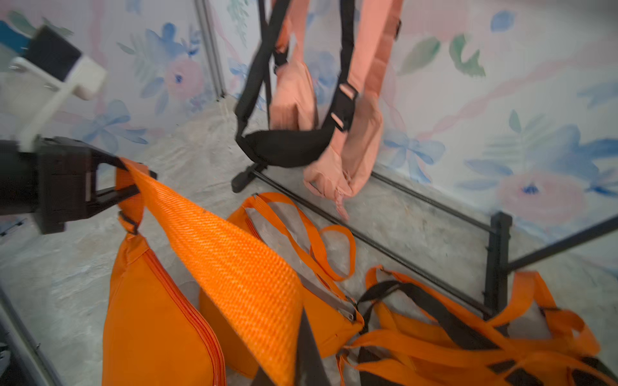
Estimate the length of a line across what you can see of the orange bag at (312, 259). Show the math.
Physical span ≈ 33.3 cm
Opposite edges: (266, 192), (360, 330)
Span in pixels = sqrt((360 - 266)^2 + (330 - 192)^2) = 167 px
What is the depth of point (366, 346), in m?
0.352
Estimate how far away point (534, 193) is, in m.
0.475
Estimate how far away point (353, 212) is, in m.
0.542
